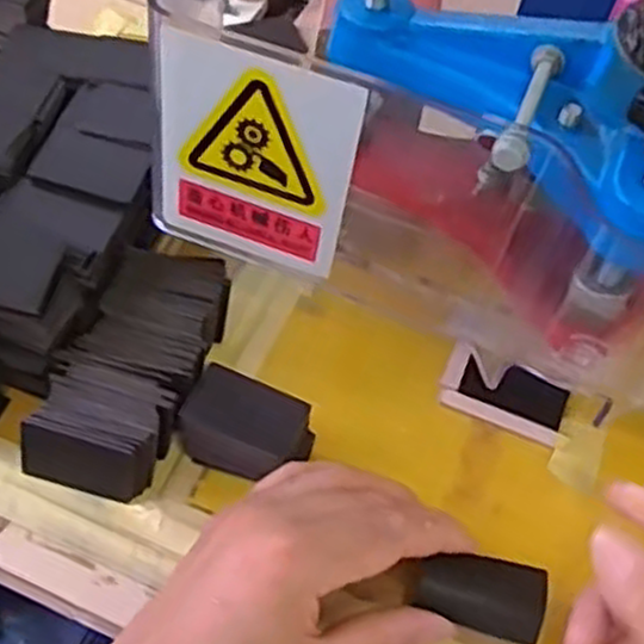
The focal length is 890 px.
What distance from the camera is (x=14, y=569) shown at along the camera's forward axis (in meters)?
0.400

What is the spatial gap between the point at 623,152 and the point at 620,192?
0.017 meters

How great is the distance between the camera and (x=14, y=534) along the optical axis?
0.404 metres

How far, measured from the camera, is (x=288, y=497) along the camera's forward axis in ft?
1.221

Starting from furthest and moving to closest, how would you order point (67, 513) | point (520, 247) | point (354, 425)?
point (354, 425), point (67, 513), point (520, 247)

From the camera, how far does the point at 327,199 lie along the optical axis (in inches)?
14.24

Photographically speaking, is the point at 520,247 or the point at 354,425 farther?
the point at 354,425

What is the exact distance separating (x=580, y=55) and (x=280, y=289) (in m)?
0.212

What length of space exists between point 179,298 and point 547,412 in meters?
0.200

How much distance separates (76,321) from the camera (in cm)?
44.8

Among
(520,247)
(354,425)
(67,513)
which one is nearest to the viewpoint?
(520,247)

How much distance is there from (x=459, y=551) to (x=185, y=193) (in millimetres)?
194

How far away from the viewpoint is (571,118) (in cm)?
34.4

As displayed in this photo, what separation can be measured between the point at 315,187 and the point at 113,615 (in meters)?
0.209

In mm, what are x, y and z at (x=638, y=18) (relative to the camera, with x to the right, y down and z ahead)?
(113, -108, 341)

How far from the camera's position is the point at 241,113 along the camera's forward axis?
0.347 metres

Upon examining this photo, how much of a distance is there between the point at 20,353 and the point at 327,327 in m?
0.163

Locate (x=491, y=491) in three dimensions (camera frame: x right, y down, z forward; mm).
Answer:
(82, 85, 441)

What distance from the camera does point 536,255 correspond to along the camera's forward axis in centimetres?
33.4

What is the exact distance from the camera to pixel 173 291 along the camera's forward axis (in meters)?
0.453

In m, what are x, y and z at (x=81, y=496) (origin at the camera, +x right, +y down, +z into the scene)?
(-0.116, 0.085, 0.416)

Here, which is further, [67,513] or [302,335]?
[302,335]

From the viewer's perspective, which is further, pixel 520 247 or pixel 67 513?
pixel 67 513
